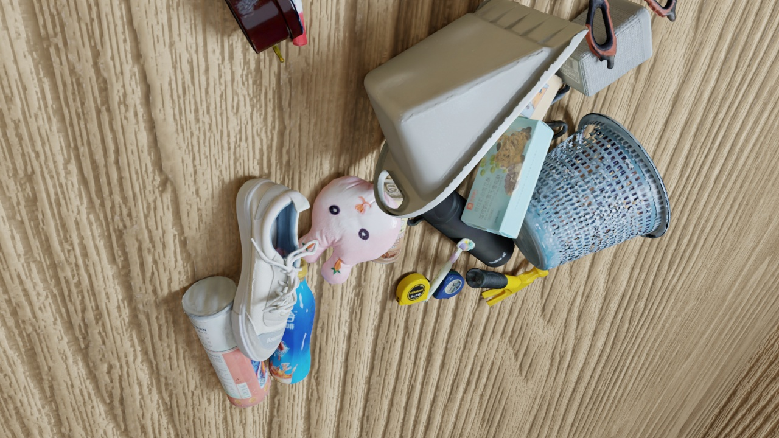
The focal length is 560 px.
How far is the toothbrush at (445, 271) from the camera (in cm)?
93.7
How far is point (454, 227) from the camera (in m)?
0.870
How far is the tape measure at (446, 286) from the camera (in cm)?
100.7
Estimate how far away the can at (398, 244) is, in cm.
81.4
